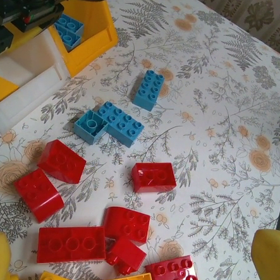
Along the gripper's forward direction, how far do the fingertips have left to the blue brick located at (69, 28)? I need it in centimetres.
35.8 centimetres from the fingertips.
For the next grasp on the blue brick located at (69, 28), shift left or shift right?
Left, no doubt.
